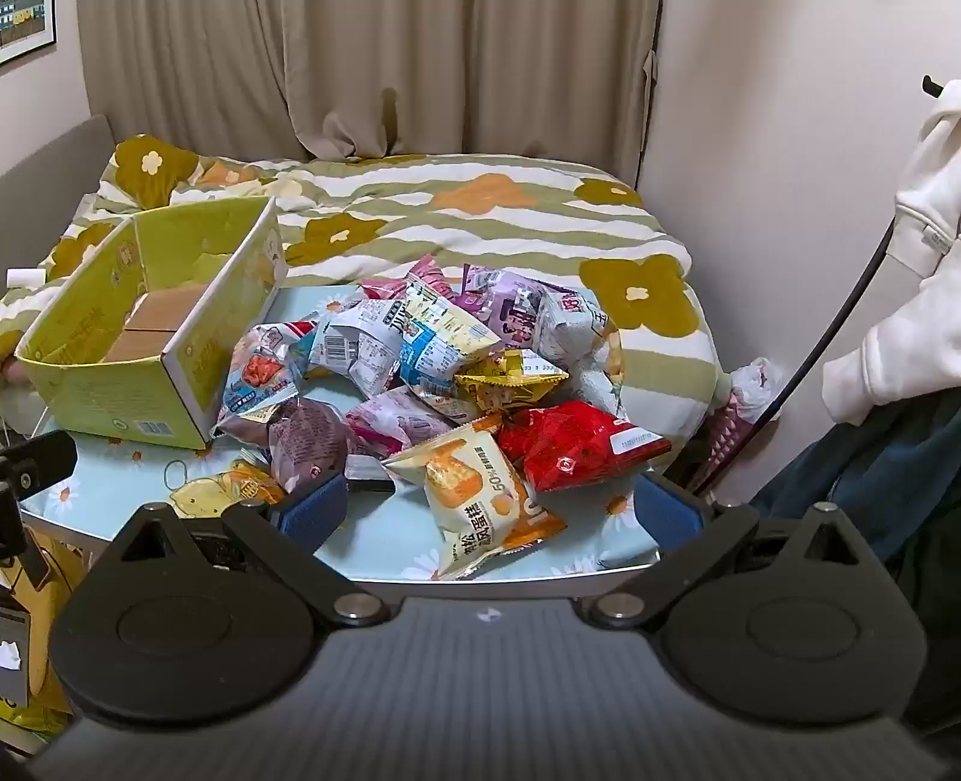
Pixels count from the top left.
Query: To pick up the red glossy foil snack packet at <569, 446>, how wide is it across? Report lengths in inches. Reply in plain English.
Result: The real-world width of the red glossy foil snack packet at <569, 446> is close to 2.3 inches.
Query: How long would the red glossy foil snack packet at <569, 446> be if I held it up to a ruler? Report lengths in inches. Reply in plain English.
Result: The longest side of the red glossy foil snack packet at <569, 446> is approximately 4.0 inches.
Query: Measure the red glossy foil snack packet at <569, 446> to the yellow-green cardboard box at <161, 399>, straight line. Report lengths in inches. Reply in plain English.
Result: A string stretched from the red glossy foil snack packet at <569, 446> to the yellow-green cardboard box at <161, 399> would measure 12.6 inches.
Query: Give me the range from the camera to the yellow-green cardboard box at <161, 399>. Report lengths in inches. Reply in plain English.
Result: The distance between the lens and the yellow-green cardboard box at <161, 399> is 11.6 inches.
